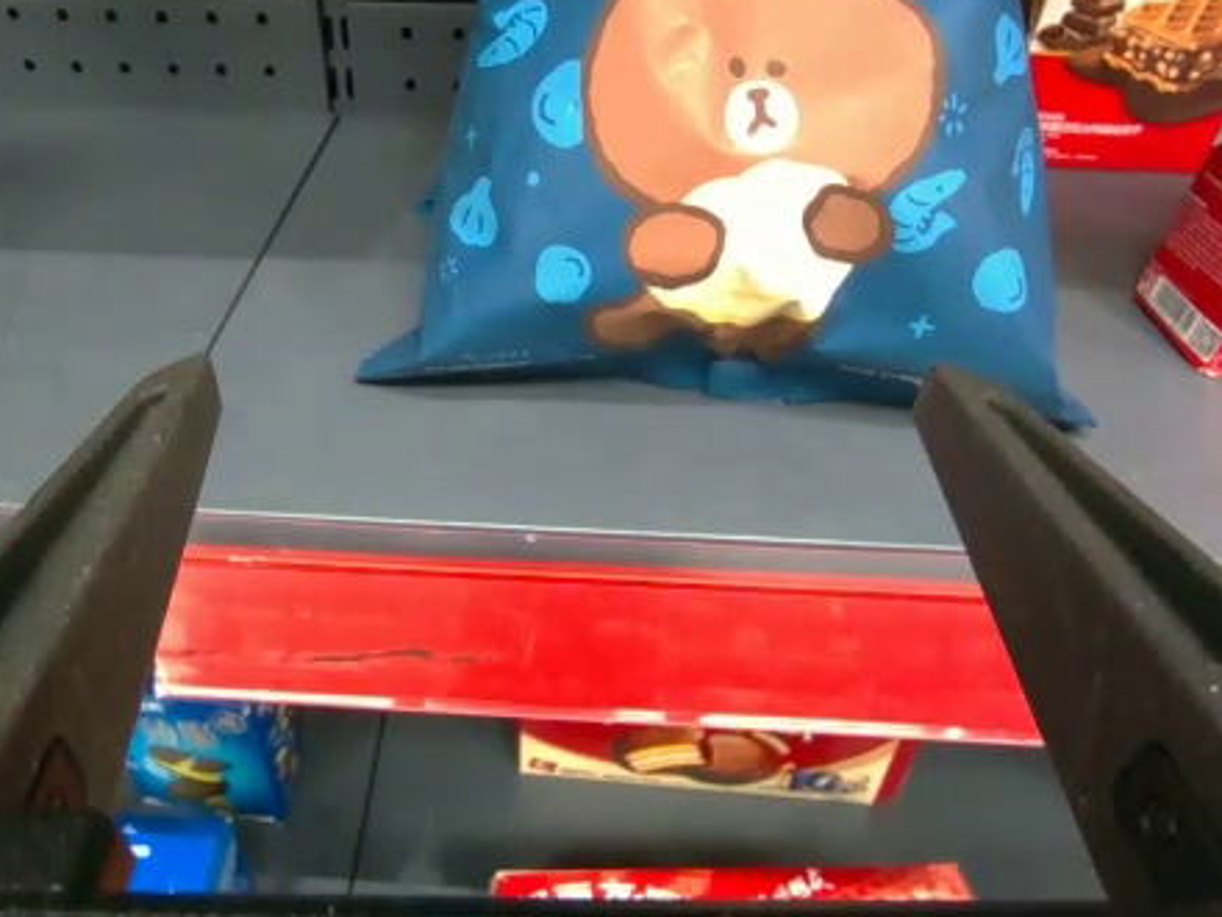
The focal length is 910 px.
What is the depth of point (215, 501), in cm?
24.0
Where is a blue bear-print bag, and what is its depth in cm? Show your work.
Location: (745, 220)
Opposite edges: (452, 134), (1042, 171)
Size in the image = √((1042 − 452)² + (171 − 134)²) = 591 px
Physical size ≈ 16.3 cm
Depth = focal length × physical size ÷ size in the image = 910 × 16.3 ÷ 591 = 25.1 cm
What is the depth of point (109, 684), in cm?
8.6
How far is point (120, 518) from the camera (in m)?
0.09
